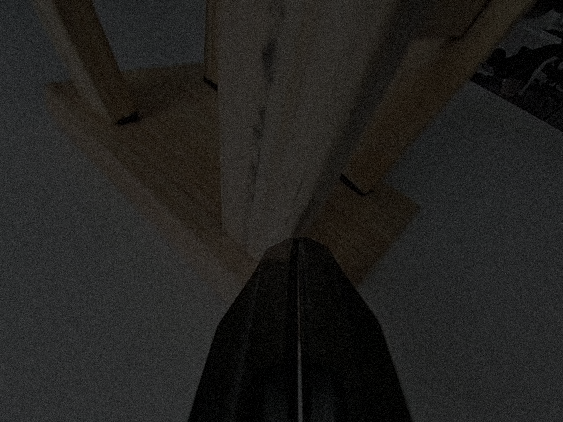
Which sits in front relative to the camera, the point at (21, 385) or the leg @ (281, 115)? leg @ (281, 115)
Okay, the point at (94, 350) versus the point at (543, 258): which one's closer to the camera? point at (94, 350)
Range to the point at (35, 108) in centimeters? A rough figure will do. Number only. 20
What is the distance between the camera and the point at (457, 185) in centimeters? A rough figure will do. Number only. 25
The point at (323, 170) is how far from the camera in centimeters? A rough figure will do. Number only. 8
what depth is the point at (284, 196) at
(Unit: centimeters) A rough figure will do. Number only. 9
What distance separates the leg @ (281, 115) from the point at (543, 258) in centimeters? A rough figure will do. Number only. 25
